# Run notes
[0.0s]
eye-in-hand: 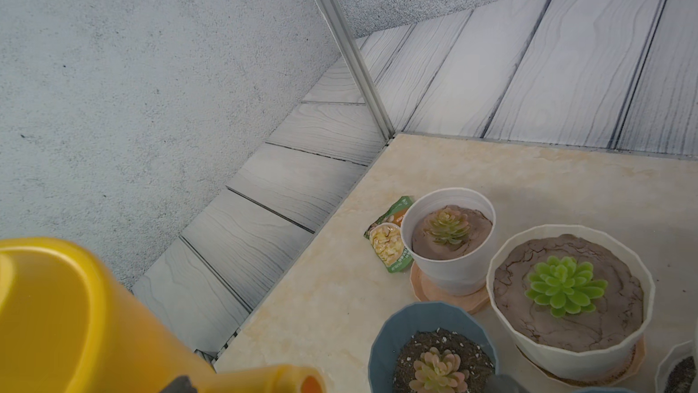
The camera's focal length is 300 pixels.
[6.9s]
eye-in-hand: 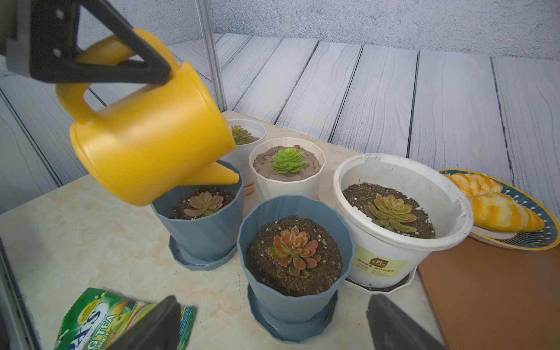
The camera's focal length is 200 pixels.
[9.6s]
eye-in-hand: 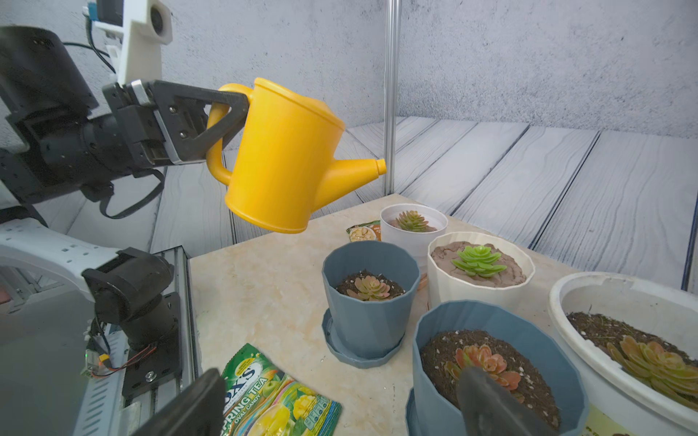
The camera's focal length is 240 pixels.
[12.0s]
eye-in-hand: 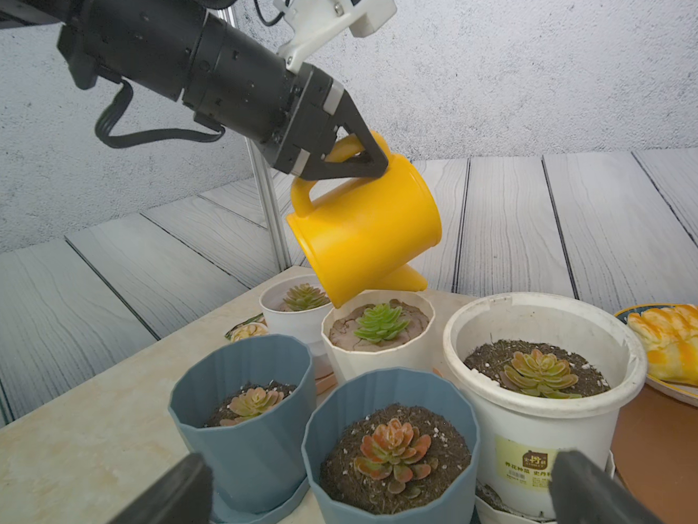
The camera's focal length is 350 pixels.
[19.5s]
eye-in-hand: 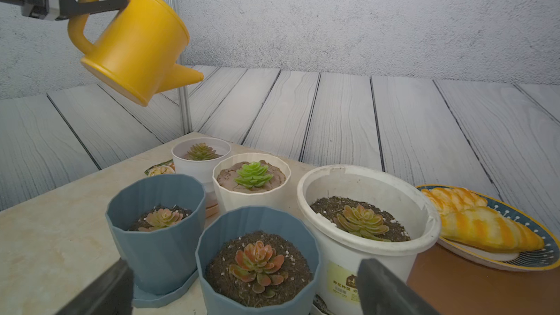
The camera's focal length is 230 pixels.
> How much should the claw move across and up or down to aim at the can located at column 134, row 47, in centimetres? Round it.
Left: 14 centimetres, then up: 4 centimetres
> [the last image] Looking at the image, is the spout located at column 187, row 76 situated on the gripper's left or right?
Left
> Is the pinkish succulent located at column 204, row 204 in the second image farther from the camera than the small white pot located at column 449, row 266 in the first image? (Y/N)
N
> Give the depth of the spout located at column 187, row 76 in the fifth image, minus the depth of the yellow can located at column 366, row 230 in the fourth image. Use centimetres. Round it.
6 centimetres
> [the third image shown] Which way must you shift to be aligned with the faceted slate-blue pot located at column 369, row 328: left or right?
Right
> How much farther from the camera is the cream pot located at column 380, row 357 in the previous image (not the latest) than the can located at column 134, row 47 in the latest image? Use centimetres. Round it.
7 centimetres
